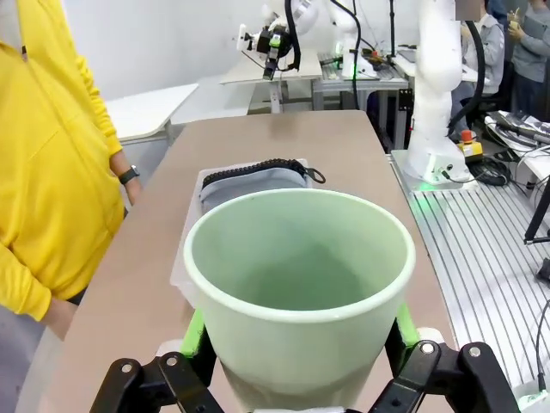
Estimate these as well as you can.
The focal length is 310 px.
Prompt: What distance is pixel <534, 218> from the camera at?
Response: 18.3in

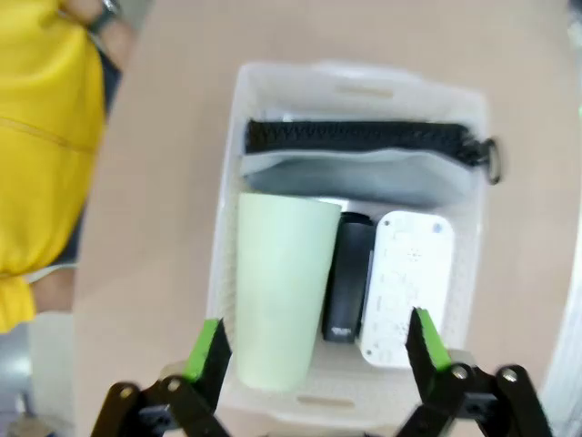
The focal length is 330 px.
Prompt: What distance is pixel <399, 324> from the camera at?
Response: 10.7in

